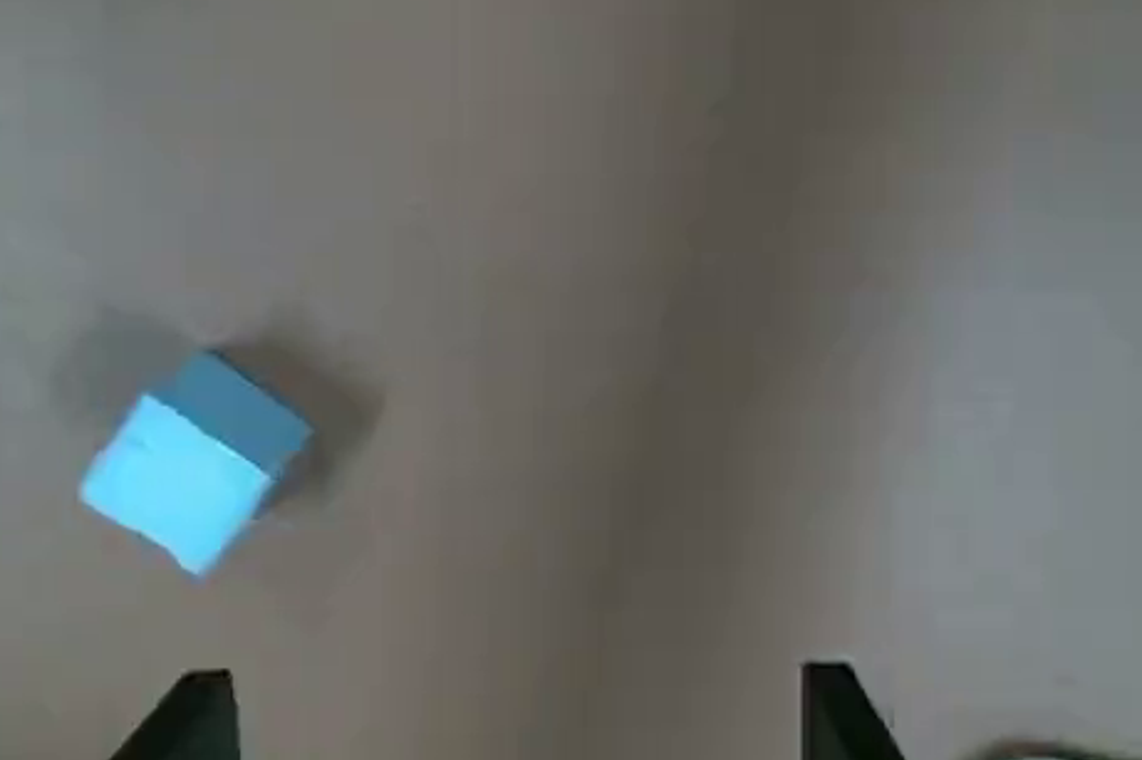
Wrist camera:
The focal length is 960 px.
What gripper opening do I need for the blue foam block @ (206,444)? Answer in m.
~0.061 meters
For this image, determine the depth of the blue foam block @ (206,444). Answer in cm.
~37.4 centimeters
